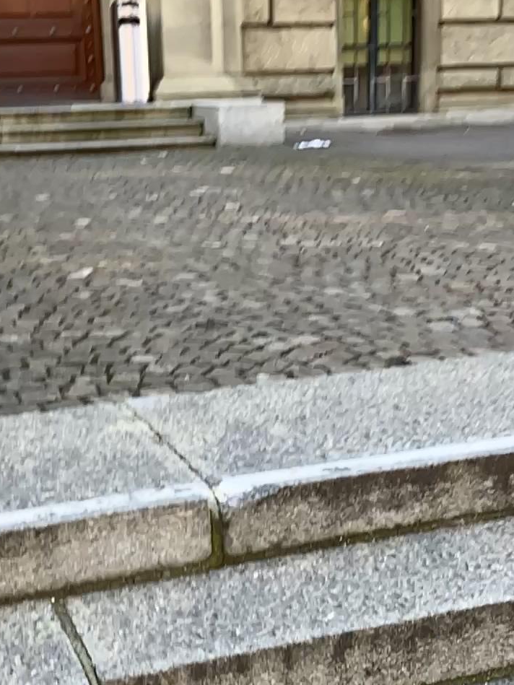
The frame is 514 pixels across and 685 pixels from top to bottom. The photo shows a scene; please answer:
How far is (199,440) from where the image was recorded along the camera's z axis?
2.48 meters

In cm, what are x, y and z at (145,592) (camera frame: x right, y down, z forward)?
(-20, 45, 206)

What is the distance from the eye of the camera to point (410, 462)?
7.65ft

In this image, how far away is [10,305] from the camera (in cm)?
393

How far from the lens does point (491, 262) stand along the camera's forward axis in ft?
14.6

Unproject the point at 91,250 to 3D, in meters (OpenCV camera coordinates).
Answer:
(-0.70, -0.39, 4.88)

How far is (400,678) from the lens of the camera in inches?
77.5

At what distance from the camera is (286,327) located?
3.55 m

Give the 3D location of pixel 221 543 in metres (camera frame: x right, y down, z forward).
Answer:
(-0.07, 0.39, 2.20)

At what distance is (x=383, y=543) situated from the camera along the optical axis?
2234 mm

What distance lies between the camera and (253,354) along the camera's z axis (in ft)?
10.7

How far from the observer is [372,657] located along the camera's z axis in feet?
6.41
